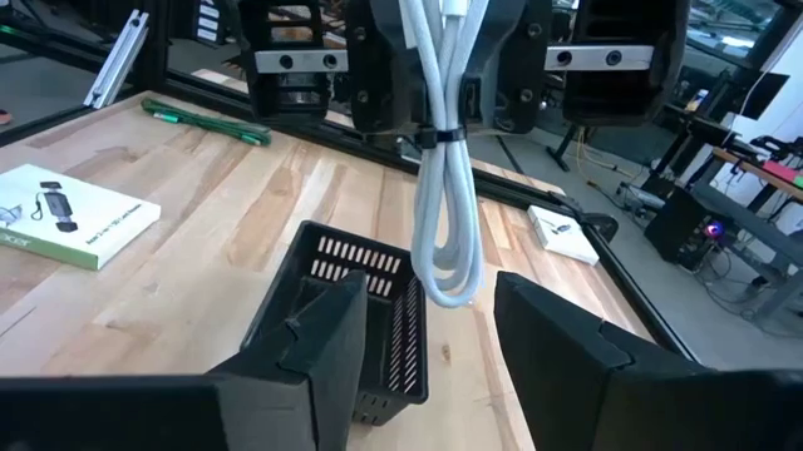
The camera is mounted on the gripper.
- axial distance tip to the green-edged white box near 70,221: 0.198 m
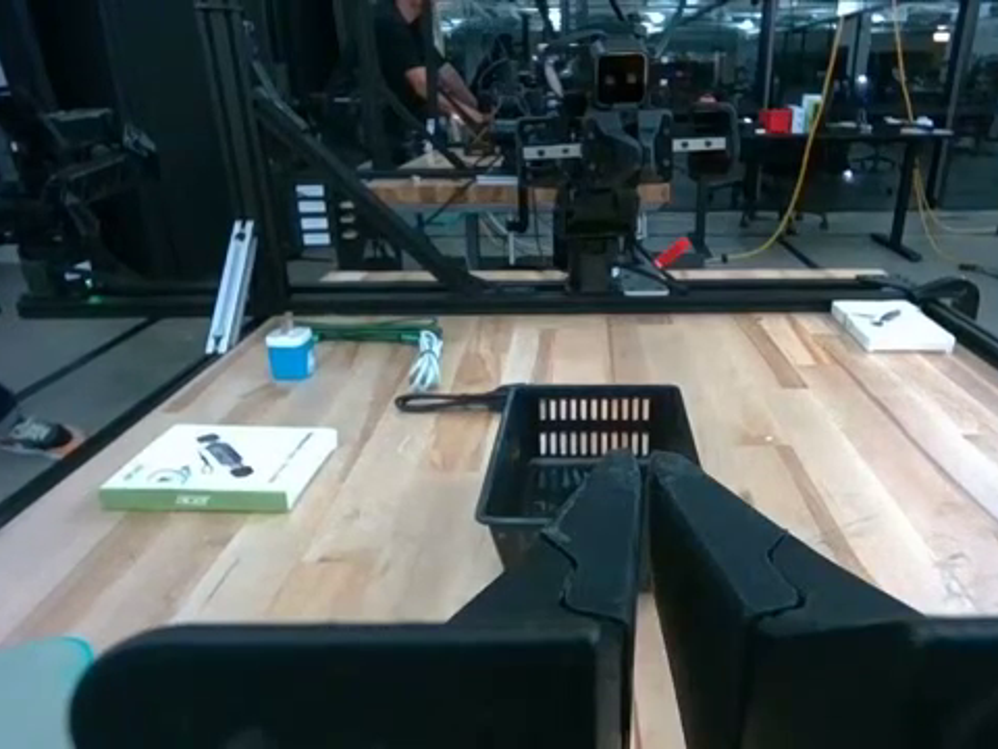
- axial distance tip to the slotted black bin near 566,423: 0.318 m
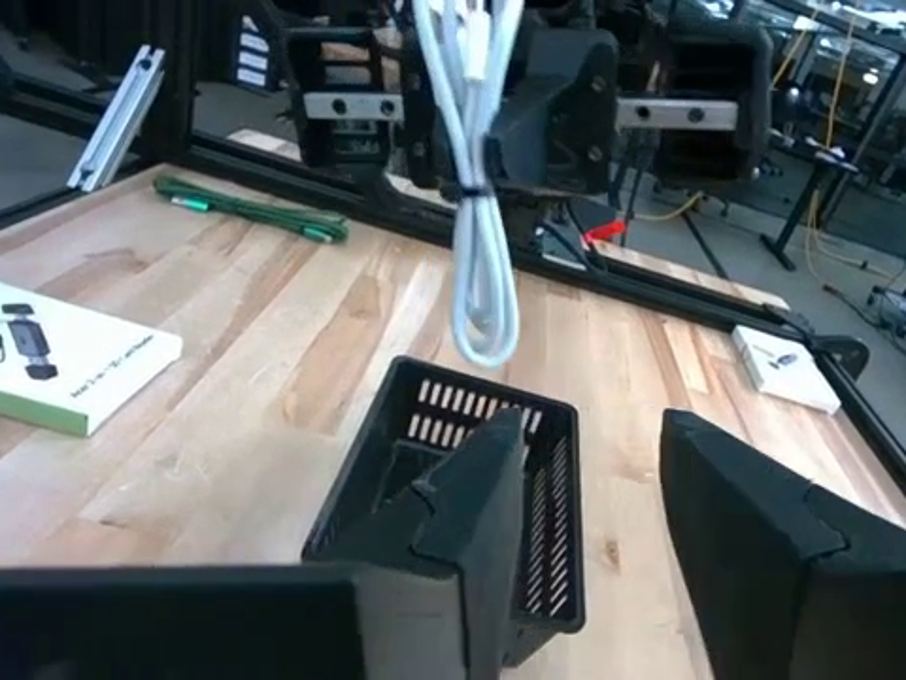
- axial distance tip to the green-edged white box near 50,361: 0.195 m
